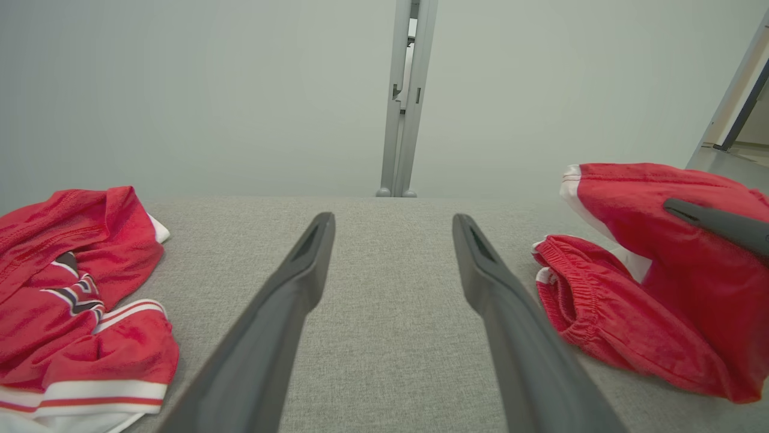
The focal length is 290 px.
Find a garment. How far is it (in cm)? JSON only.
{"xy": [630, 313], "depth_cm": 22.2}
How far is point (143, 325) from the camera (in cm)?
19.0
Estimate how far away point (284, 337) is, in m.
0.066
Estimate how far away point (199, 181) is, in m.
0.701
